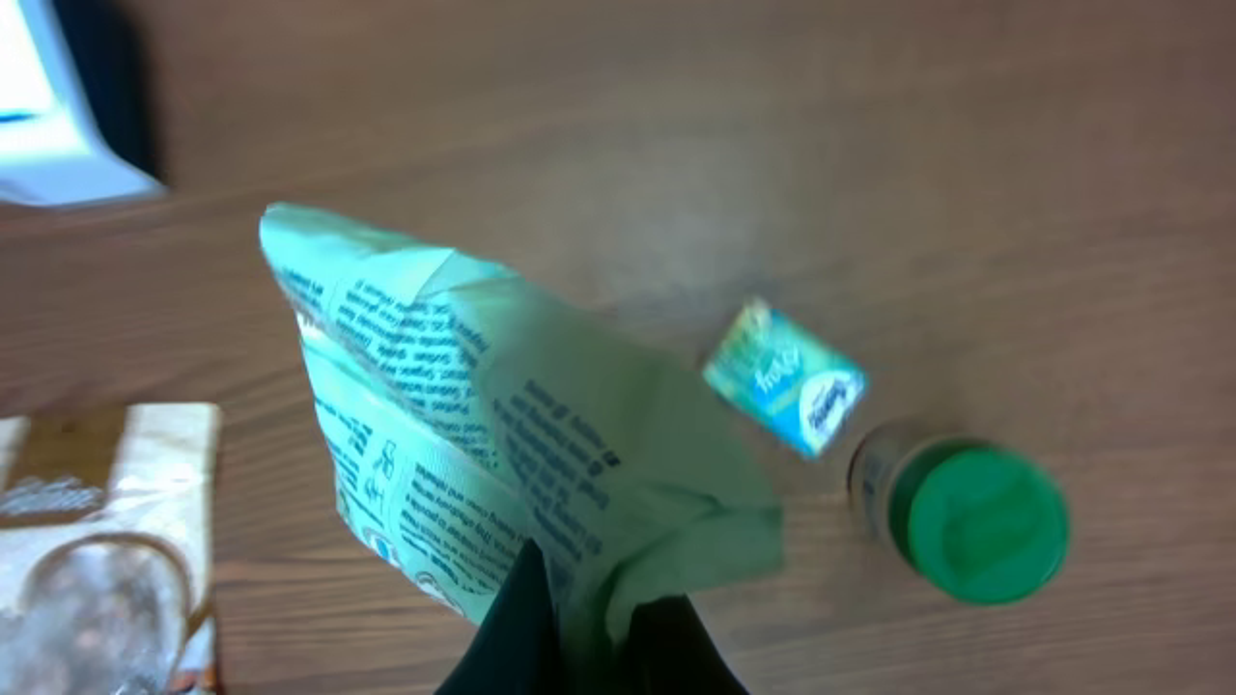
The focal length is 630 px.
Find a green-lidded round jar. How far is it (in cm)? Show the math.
Location: (955, 499)
Edges: (917, 570), (1000, 447)
Span in pixels = √((1000 − 917)² + (570 − 447)²) = 148 px
Actual span ≈ 6.1 cm
Distance = focal length × actual span ÷ span in pixels = 630 × 6.1 ÷ 148 = 26.0 cm
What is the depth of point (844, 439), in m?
0.343
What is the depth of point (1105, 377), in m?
0.332
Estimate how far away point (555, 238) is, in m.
0.353
